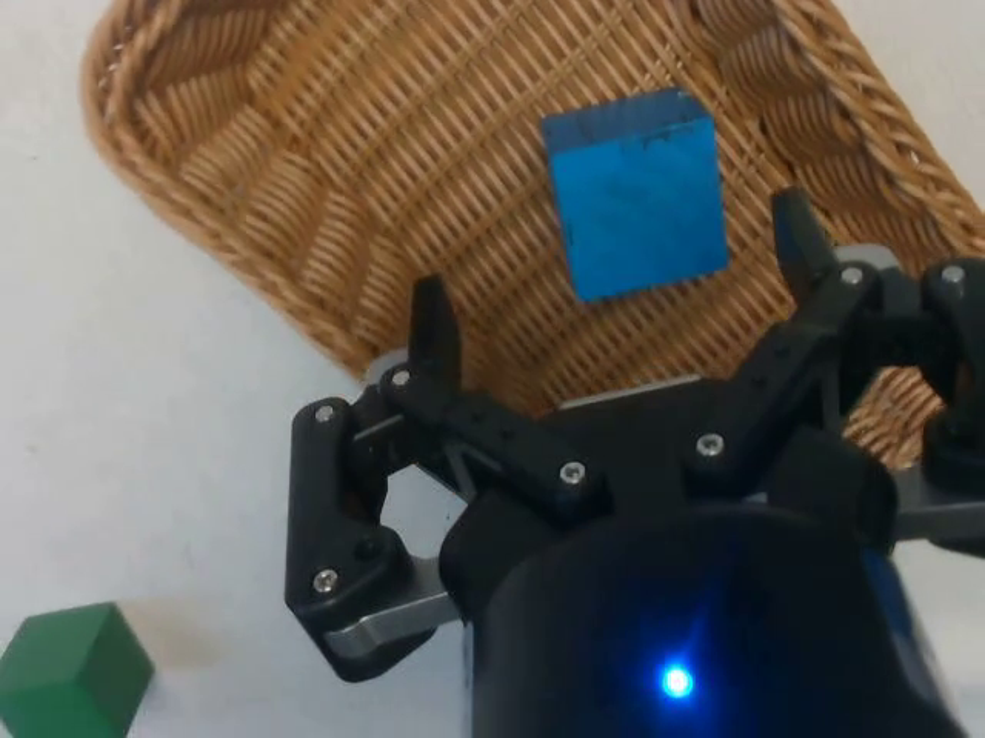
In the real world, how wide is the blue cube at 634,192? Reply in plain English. The blue cube at 634,192 is roughly 4.9 cm across.
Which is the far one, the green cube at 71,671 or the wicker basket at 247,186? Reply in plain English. Ranking the green cube at 71,671 and the wicker basket at 247,186 by depth, the farther comes out as the green cube.
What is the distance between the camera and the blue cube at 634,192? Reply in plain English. In camera coordinates, the blue cube at 634,192 has a depth of 28.5 cm.
